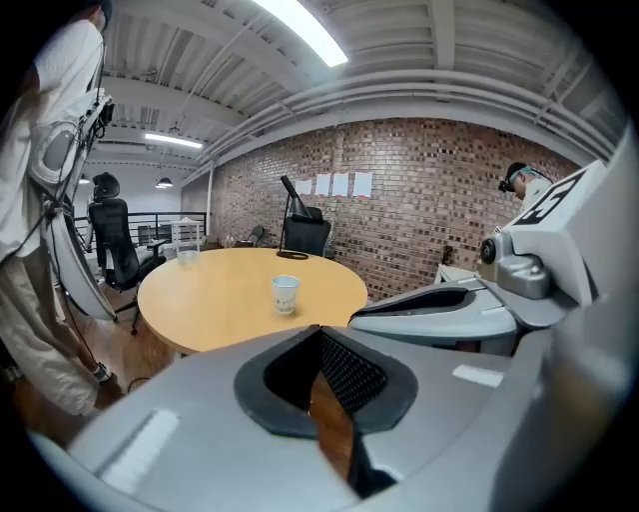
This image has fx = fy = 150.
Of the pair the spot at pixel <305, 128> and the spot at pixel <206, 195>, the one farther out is the spot at pixel <206, 195>.
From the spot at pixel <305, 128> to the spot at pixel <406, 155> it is 163 centimetres.
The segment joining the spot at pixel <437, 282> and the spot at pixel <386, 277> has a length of 57 centimetres.
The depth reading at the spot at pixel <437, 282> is 134 centimetres.
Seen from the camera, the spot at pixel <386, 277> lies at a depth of 168 centimetres.
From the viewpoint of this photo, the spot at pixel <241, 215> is 313 centimetres away.
